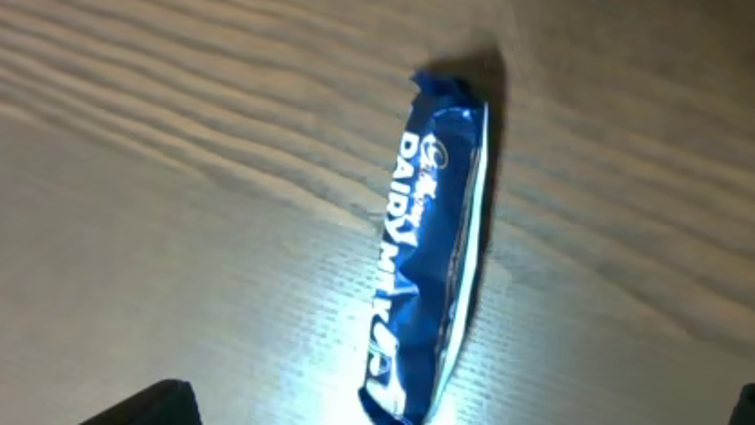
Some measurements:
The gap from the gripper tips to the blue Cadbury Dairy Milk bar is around 125 mm.
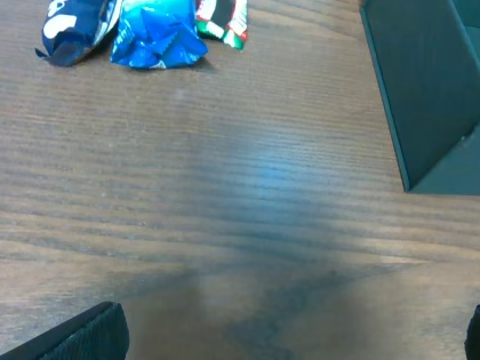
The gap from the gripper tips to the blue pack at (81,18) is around 206 mm.
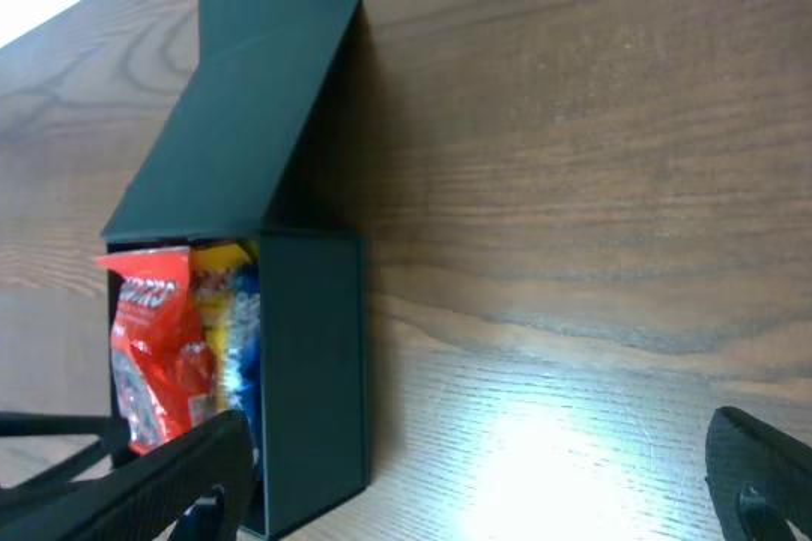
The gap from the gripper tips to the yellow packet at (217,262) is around 310 mm.
